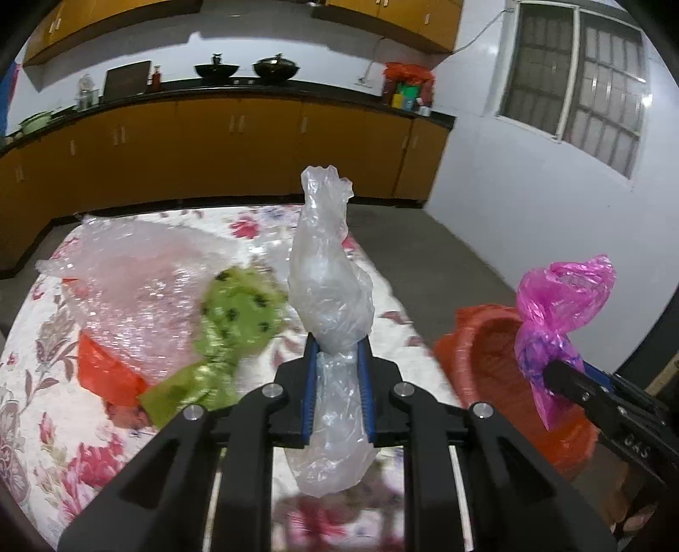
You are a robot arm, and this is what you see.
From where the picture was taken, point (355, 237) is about 1.510 meters away.
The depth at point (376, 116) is 1.477 meters.
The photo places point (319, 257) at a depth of 0.115 meters.
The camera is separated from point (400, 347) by 0.260 meters.
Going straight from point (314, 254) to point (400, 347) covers 0.185 meters.
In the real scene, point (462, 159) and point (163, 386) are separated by 2.070 meters, point to point.
